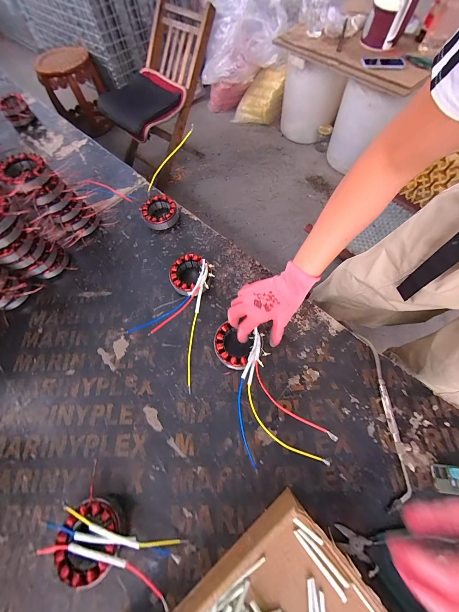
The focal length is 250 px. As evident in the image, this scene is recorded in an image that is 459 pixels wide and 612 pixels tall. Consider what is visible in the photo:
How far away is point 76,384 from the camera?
1.567 ft

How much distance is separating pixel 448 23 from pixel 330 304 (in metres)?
1.21

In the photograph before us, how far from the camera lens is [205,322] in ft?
1.67

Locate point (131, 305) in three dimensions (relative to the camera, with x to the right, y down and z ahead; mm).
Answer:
(-211, -7, 533)

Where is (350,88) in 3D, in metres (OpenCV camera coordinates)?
(0.567, -1.029, 1.080)

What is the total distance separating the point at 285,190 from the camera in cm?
135.5

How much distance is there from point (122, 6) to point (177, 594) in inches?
82.82

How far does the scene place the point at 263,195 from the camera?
1348 mm

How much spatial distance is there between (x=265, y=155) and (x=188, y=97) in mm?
541

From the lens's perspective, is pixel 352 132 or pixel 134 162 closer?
pixel 352 132

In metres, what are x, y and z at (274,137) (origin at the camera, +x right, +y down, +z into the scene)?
(0.281, -1.066, 1.463)

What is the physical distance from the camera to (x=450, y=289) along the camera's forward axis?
16.77 inches

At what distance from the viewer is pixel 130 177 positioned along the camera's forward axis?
2.193 ft

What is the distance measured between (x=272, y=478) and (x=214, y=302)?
0.31 metres

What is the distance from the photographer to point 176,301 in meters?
0.53

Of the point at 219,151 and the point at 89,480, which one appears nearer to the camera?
the point at 89,480

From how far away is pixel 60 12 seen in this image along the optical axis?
119.5 centimetres

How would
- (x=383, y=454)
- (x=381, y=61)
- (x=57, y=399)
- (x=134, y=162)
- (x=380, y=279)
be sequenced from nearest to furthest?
1. (x=383, y=454)
2. (x=57, y=399)
3. (x=380, y=279)
4. (x=381, y=61)
5. (x=134, y=162)

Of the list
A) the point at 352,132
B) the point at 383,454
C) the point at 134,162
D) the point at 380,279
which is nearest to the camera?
the point at 383,454

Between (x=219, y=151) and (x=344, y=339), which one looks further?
(x=219, y=151)

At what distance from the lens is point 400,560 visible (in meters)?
0.24

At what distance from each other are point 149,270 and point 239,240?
754 millimetres

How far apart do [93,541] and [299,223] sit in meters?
1.29
